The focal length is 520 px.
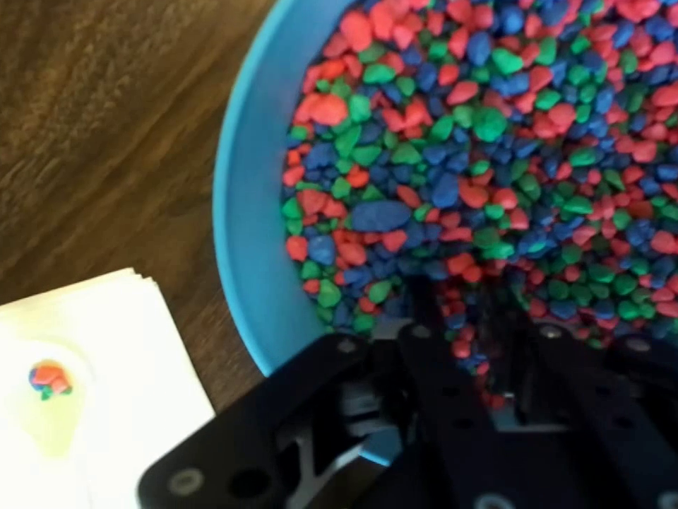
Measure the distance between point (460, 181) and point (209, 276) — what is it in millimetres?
109

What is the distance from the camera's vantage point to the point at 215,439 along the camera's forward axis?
0.300 ft

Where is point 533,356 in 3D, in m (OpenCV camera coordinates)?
(0.046, 0.024, 0.120)

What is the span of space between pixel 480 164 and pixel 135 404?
0.573 feet

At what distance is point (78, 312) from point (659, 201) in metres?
0.215

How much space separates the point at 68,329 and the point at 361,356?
147mm

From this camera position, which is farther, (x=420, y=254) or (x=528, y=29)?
(x=420, y=254)

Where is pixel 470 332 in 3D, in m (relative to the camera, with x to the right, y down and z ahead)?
(0.044, 0.026, 0.173)

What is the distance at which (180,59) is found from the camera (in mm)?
179

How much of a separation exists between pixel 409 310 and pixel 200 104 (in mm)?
104

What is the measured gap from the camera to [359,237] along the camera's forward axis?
163mm

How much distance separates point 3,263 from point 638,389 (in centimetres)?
21.2

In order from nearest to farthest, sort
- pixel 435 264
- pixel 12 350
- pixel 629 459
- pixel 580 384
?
pixel 629 459 → pixel 580 384 → pixel 435 264 → pixel 12 350

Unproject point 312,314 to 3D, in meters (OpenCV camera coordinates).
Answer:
(-0.009, 0.020, 0.169)

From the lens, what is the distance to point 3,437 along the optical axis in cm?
22.6

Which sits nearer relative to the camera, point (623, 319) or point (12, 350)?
point (623, 319)

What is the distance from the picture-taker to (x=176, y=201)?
198 millimetres

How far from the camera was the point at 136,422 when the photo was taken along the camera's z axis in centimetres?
23.0

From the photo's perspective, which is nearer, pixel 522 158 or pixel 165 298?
pixel 522 158

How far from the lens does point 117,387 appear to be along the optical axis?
22.2 centimetres

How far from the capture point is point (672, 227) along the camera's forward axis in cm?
16.4

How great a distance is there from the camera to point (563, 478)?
0.271 feet

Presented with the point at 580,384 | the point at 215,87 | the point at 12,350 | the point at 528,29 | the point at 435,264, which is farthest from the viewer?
the point at 12,350
